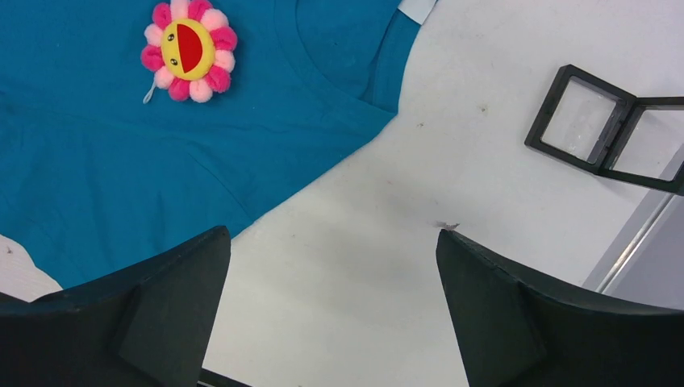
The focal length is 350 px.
Going by the picture, should the pink-petalled brooch be shifted left or right to make it more off-centre? Left
Should a hand pushing the pink-petalled brooch toward the gripper rest on its left side, camera's view? Yes
Which image direction, left or right, takes a centred tool toward the garment located at column 129, row 173? Left
